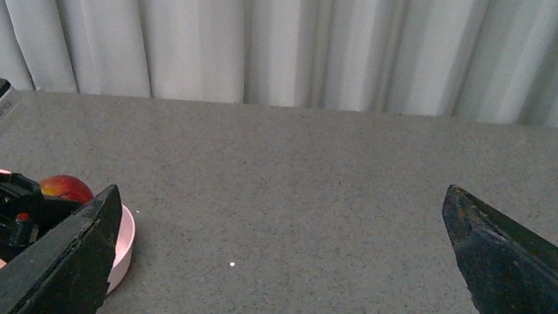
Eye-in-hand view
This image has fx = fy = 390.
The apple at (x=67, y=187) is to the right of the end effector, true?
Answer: No
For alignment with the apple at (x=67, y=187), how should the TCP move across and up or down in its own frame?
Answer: Left: 181 millimeters, down: 192 millimeters
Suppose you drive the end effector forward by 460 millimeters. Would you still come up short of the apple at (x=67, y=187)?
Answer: No
